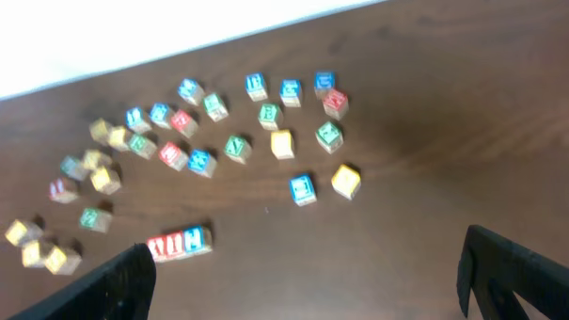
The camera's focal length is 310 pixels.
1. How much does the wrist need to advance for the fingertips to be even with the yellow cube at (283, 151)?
357 millimeters
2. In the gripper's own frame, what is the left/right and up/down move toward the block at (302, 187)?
4 millimeters to the right / 162 millimeters down
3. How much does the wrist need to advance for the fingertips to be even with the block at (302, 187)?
306 millimeters
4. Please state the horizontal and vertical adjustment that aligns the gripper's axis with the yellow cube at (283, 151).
25 millimeters to the left / 128 millimeters down
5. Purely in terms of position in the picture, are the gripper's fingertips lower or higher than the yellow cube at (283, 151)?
lower
